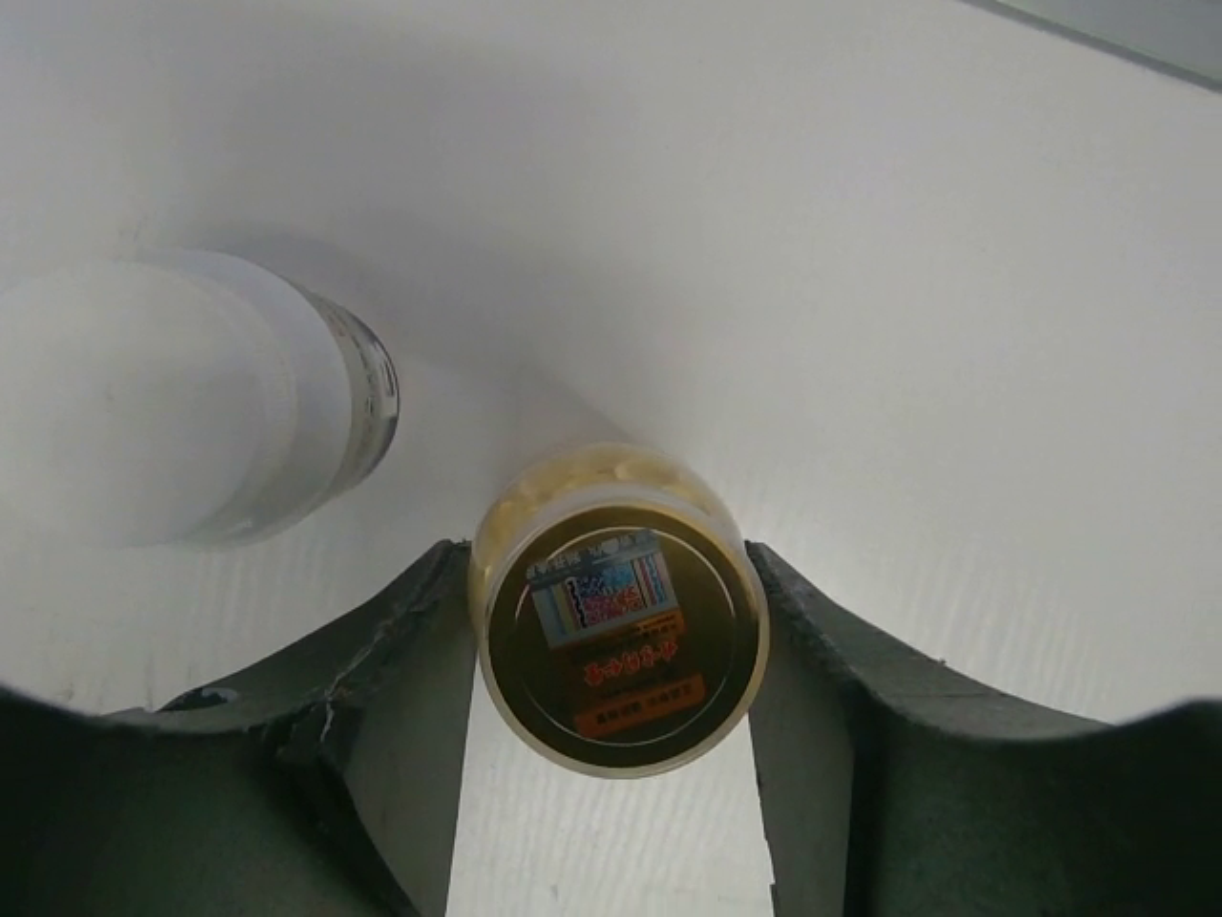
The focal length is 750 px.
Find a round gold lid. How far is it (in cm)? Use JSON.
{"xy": [625, 648], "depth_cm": 10.9}
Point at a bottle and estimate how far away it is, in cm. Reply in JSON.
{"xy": [193, 400], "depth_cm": 10.4}
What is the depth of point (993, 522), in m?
0.210
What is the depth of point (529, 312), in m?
0.188
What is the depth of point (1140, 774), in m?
0.039
